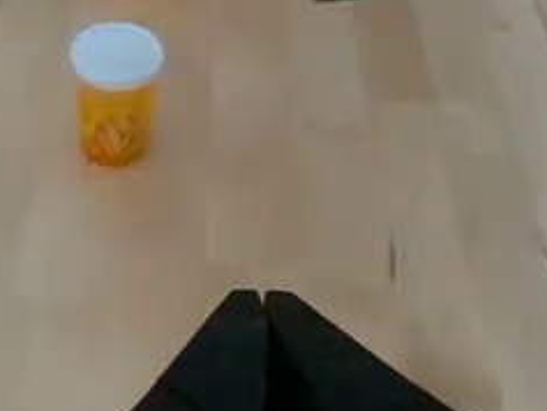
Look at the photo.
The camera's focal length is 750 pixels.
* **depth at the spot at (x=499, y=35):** 21.4 inches
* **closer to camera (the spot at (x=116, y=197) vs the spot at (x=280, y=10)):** the spot at (x=116, y=197)
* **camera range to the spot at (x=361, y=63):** 19.6 inches
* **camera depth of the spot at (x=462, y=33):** 21.2 inches
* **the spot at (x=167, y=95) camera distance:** 17.5 inches
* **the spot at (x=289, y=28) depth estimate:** 19.9 inches
